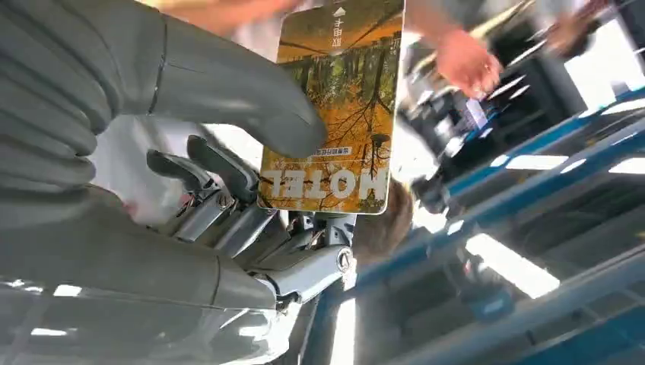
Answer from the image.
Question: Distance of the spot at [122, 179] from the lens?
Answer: 131.2 cm

